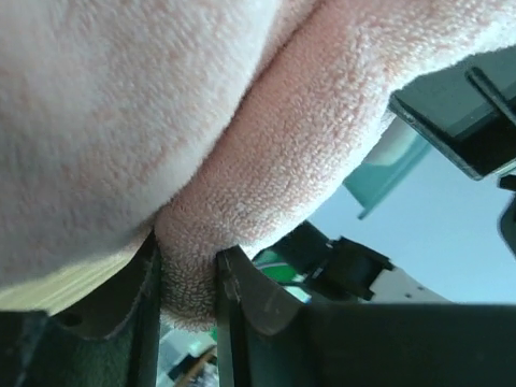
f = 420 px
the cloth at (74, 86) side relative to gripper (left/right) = left
